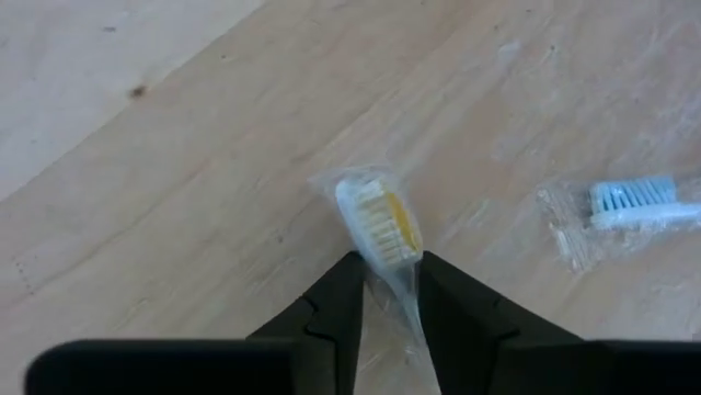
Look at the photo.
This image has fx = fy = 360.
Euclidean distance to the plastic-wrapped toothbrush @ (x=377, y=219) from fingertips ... 21 mm
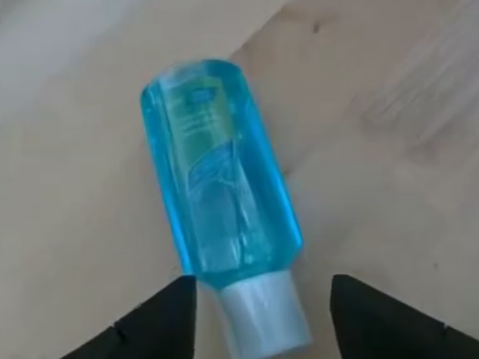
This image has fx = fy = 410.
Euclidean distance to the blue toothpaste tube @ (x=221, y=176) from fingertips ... 32 mm
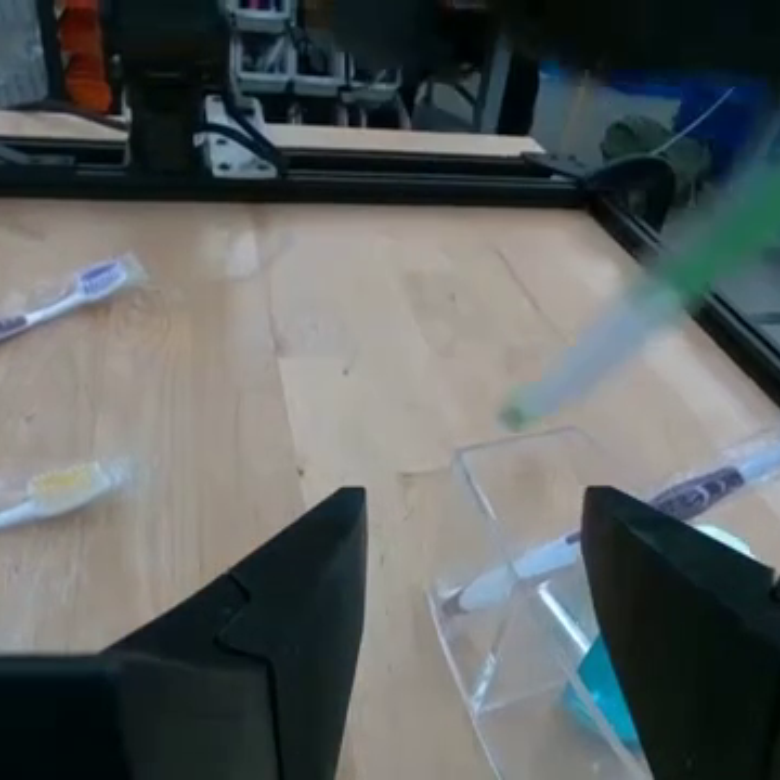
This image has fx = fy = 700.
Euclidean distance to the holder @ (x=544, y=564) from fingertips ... 150 mm
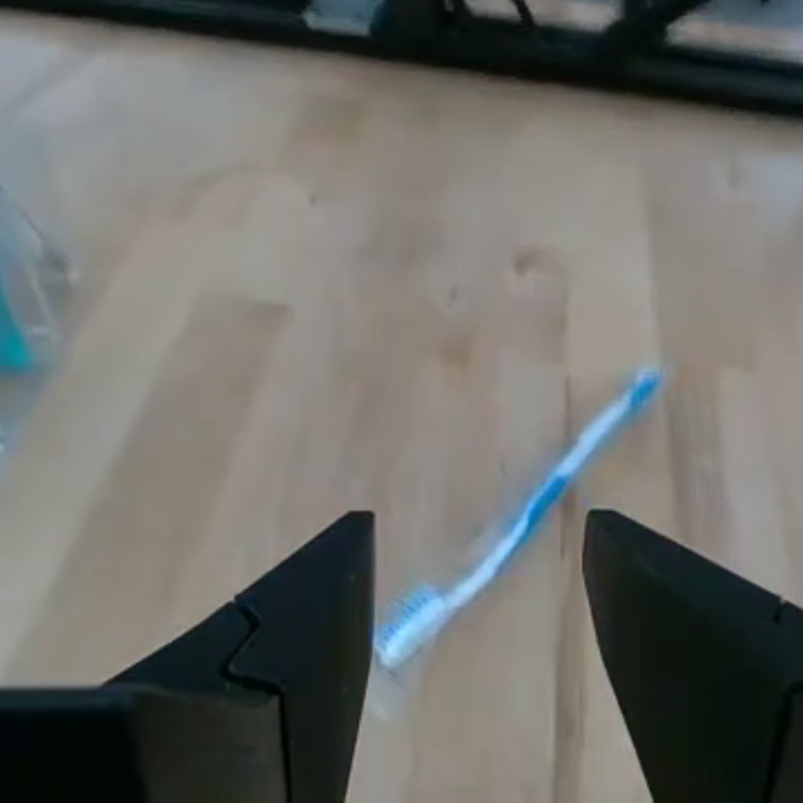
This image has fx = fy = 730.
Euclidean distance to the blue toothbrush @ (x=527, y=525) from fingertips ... 180 mm
